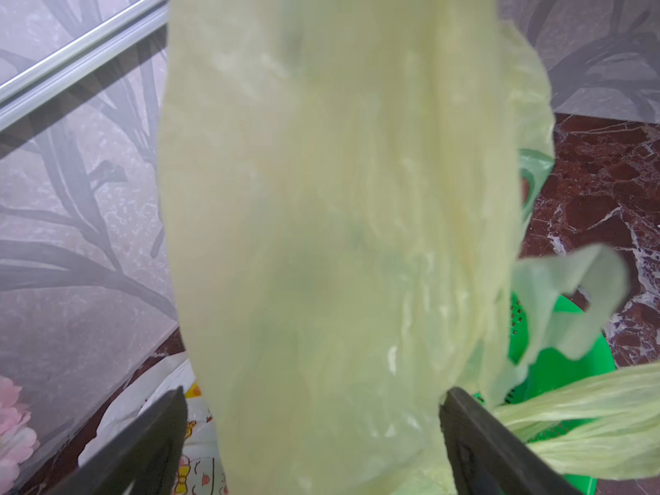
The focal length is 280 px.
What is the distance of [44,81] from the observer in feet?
0.972

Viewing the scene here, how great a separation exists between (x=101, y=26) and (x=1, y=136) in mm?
173

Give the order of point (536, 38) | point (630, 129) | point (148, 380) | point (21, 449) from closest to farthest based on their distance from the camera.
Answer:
point (21, 449), point (148, 380), point (630, 129), point (536, 38)

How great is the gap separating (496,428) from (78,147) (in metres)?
0.517

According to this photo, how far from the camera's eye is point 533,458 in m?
0.067

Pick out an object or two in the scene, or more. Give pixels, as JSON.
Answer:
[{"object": "white bag", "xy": [194, 428]}, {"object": "basket", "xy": [562, 369]}]

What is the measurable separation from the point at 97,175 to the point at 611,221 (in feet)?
2.442

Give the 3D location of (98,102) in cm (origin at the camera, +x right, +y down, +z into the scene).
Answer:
(-31.8, -18.6, 36.1)

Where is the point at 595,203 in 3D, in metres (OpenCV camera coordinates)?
(0.394, -0.062, 0.438)

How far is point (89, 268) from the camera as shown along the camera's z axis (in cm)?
42.4

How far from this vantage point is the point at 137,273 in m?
0.479

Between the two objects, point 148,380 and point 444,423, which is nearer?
point 444,423

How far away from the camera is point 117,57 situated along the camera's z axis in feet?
1.171

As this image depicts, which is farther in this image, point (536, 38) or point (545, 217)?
point (536, 38)

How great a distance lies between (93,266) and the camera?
0.428m

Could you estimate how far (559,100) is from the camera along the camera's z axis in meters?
0.612

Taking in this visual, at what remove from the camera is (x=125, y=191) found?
421mm

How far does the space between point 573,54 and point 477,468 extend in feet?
2.452
